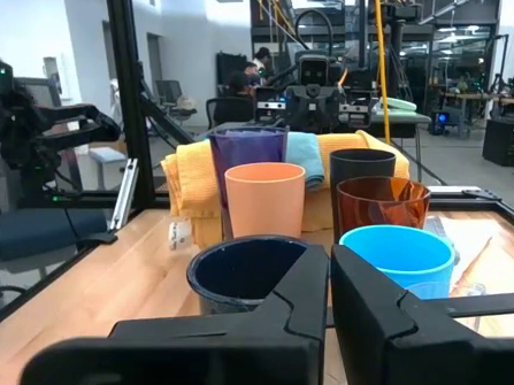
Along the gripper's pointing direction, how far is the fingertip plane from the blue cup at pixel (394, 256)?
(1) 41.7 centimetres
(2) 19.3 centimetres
2
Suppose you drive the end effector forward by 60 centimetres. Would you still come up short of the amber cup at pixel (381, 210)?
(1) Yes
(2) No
2
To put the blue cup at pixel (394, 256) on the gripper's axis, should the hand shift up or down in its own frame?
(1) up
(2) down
2
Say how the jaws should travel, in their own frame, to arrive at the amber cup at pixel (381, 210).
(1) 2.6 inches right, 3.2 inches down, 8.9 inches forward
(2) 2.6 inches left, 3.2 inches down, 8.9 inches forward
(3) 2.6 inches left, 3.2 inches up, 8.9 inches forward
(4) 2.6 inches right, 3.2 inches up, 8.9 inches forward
1
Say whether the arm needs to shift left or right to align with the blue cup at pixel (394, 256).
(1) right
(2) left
1
